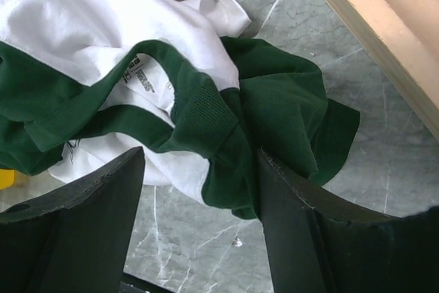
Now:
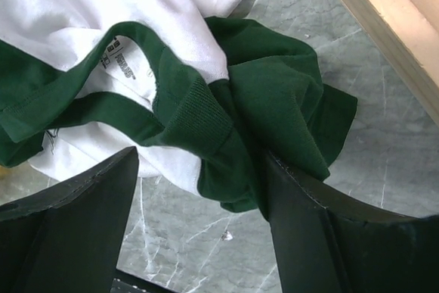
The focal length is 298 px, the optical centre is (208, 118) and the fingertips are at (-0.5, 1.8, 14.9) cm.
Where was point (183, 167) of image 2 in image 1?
[192, 174]
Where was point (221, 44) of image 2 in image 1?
[233, 59]
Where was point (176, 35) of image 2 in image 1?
[194, 48]
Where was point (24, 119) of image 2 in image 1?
[52, 130]
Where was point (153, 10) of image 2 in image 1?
[175, 27]
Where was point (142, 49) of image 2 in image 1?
[162, 65]
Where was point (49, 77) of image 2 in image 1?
[75, 91]
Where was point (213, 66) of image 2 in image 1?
[226, 76]
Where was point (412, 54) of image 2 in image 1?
[408, 72]
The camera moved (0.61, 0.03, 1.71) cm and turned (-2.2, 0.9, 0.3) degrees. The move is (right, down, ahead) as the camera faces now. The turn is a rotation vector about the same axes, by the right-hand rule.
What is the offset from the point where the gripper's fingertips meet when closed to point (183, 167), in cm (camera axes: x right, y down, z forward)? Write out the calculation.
Match in image 1: (192, 174)
Lens distortion: too large to triangulate
Depth ≈ 19.1 cm
Right of the camera = (x - centre x) · depth / focal length = (183 - 208) · 19.1 / 298 = -1.6 cm
Down from the camera = (y - centre y) · depth / focal length = (167 - 118) · 19.1 / 298 = 3.1 cm
Offset = (right, down, depth) - fingertips = (-1.6, 3.1, 19.1) - (-0.5, 1.8, 14.9) = (-1.1, 1.3, 4.2) cm
Between the fingers? no
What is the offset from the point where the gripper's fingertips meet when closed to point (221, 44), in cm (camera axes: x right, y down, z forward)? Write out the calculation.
Match in image 1: (233, 59)
Lens distortion: small
With the camera's turn undone = (233, 59) rotated by (2.2, -0.9, -0.3) degrees = (228, 47)
Disparity in x = 228 - 221 = 7 px, too small to triangulate
Depth ≈ 21.5 cm
Right of the camera = (x - centre x) · depth / focal length = (221 - 208) · 21.5 / 298 = 0.9 cm
Down from the camera = (y - centre y) · depth / focal length = (44 - 118) · 21.5 / 298 = -5.3 cm
Offset = (right, down, depth) - fingertips = (0.9, -5.3, 21.5) - (-0.5, 1.8, 14.9) = (1.4, -7.1, 6.6) cm
Between the fingers? no
